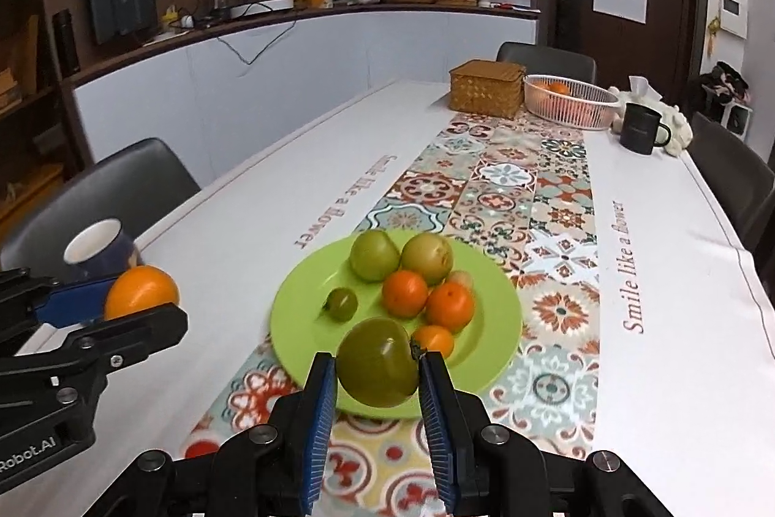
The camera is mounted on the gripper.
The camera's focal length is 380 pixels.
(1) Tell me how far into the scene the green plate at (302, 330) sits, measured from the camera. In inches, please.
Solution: 12.3
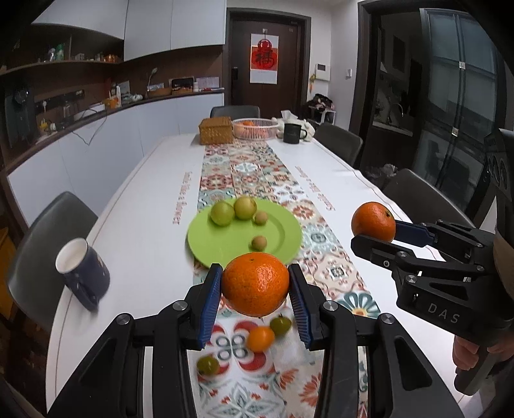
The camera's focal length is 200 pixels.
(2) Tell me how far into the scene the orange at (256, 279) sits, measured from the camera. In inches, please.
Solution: 3.8
